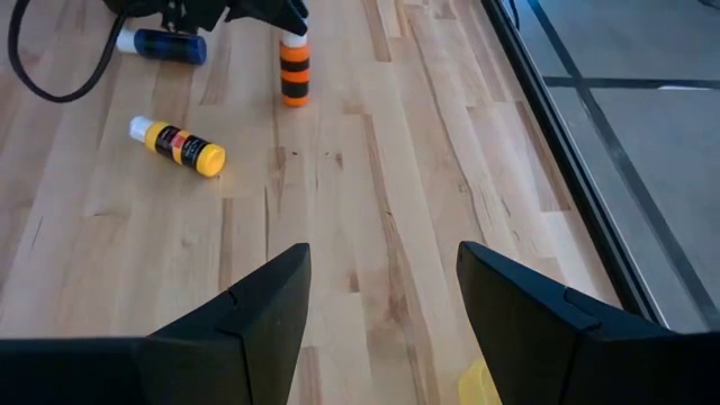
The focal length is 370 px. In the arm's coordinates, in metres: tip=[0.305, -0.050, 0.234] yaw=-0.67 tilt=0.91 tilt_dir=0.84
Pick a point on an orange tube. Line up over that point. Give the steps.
Orange tube: at (294, 69)
Where the gripper would land: (348, 369)
Error right in the image ~ -0.069 m
Error up in the image ~ 0.292 m
Image right, in the arm's axes = (cos(yaw), sin(yaw)) = (cos(-0.67), sin(-0.67)) = (0.784, -0.621)
Image up, in the arm's axes = (-sin(yaw), cos(yaw)) = (0.621, 0.784)
Move = error right * image right + error up * image up = -0.069 * (0.784, -0.621) + 0.292 * (0.621, 0.784) = (0.127, 0.272) m
Target = tip + move = (0.305, -0.050) + (0.127, 0.272) = (0.432, 0.222) m
Distance to move = sqrt(0.127**2 + 0.272**2) = 0.300 m
Lined up already (within 0.02 m)? 0.300 >= 0.02, so no
